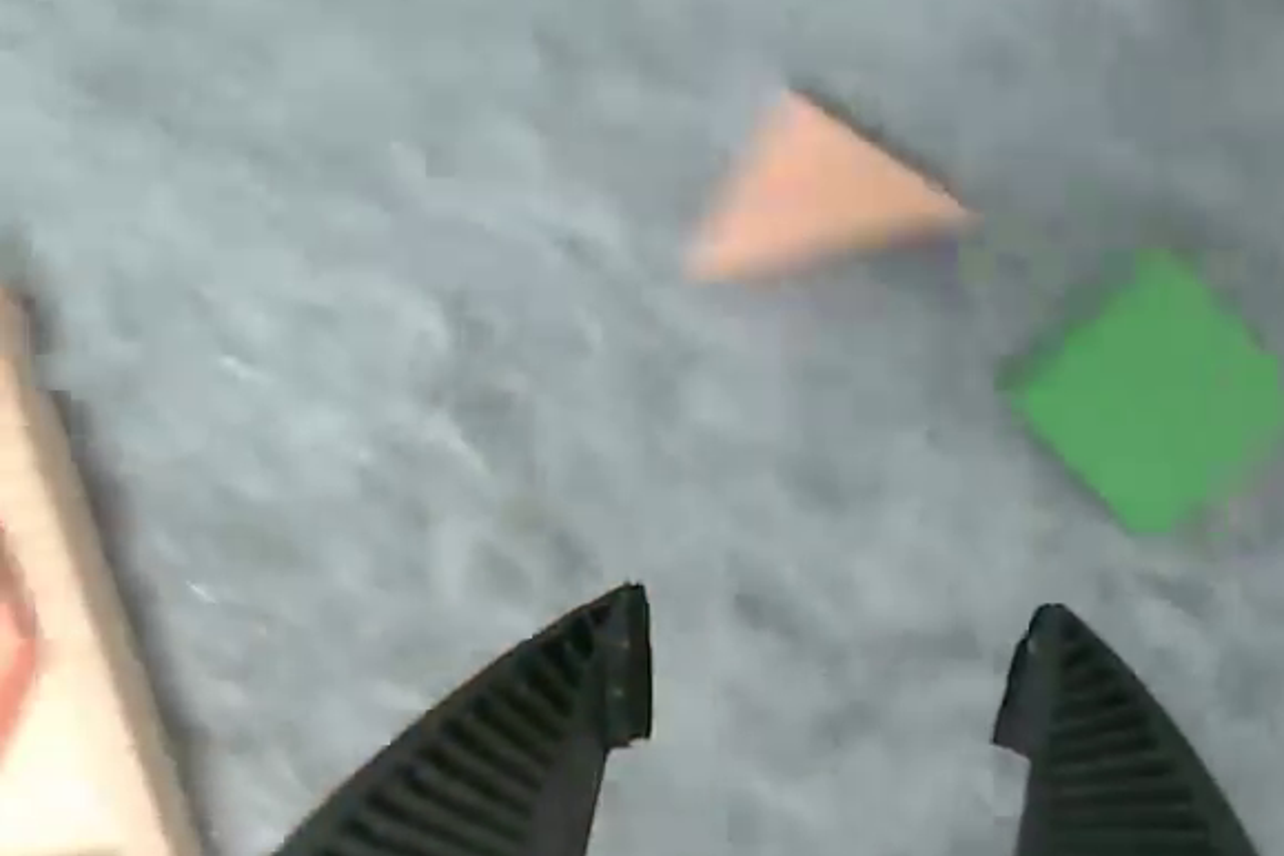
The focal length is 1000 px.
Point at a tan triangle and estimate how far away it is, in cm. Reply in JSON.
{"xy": [814, 194], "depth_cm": 17.0}
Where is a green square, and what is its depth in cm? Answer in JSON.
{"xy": [1160, 400], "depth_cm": 17.3}
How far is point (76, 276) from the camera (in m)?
0.17
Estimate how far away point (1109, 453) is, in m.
0.17
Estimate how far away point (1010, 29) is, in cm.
16.8
